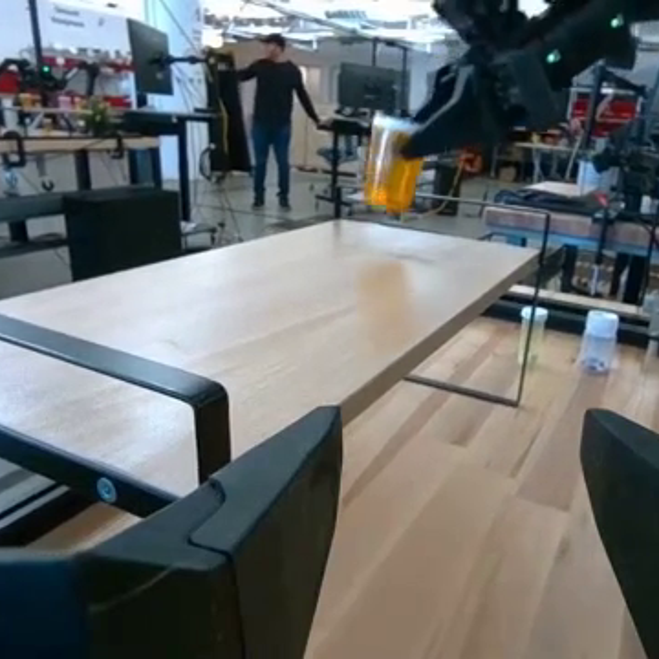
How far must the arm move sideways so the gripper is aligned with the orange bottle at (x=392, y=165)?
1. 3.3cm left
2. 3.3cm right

1

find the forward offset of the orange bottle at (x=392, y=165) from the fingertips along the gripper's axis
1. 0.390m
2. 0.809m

1

